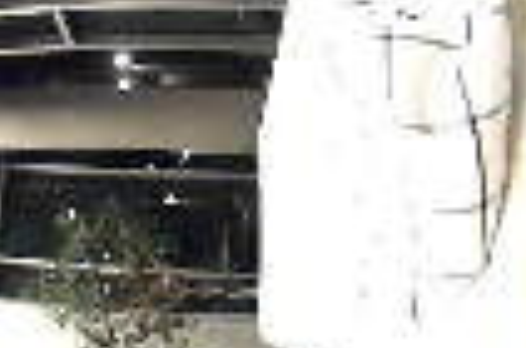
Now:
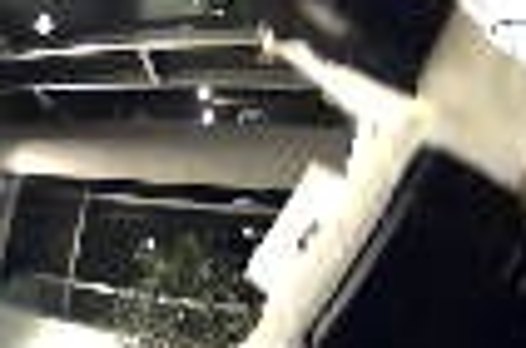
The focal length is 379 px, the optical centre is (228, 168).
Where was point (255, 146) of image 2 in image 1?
[173, 108]
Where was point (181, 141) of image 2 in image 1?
[98, 106]
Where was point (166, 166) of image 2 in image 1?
[83, 132]
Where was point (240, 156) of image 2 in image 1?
[158, 118]
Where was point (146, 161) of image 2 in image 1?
[63, 128]
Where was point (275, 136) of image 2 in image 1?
[192, 98]
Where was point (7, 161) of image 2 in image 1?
out of view
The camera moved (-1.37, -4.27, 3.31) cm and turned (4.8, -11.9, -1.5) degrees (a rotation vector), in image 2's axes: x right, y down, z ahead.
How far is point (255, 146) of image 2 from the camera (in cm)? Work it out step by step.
Same point in image 1: (173, 108)
Lens distortion: small
Without the rotation = (173, 108) rotated by (-4.8, 11.9, 1.5) degrees = (253, 140)
Parallax in y = 140 - 146 = -6 px, too small to triangulate
Depth ~ 269.2 cm
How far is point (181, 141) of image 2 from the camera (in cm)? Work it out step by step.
Same point in image 1: (98, 106)
Lens distortion: small
Without the rotation = (98, 106) rotated by (-4.8, 11.9, 1.5) degrees = (183, 138)
Parallax in y = 138 - 141 = -3 px, too small to triangulate
Depth ~ 278.7 cm
